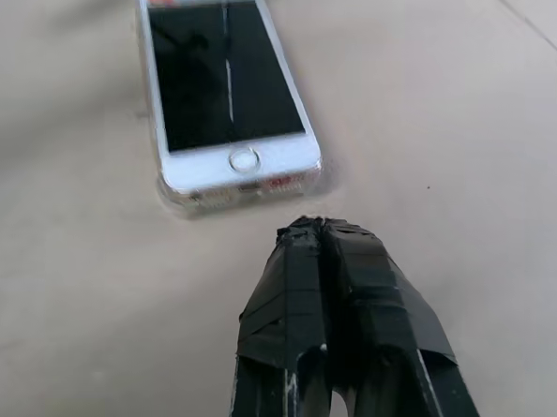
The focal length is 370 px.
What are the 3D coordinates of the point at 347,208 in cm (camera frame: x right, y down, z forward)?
(2.7, 0.0, 14.5)

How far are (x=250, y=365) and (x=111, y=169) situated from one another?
0.375 feet

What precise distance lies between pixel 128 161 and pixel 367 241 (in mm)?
106

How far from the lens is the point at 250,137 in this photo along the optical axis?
0.478 ft

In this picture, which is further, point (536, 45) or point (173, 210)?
point (536, 45)

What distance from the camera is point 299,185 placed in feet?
0.480

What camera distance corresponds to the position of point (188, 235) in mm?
134

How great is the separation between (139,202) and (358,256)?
0.096m

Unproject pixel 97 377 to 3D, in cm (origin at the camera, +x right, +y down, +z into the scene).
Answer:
(-5.4, 5.0, 11.0)

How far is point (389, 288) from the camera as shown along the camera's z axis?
0.214 ft

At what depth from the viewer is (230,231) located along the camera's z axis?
136 millimetres

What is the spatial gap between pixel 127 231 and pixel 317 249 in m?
0.084

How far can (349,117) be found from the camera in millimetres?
165

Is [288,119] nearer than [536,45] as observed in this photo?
Yes

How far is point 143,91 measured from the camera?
0.163 m

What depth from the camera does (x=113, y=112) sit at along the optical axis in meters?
0.157
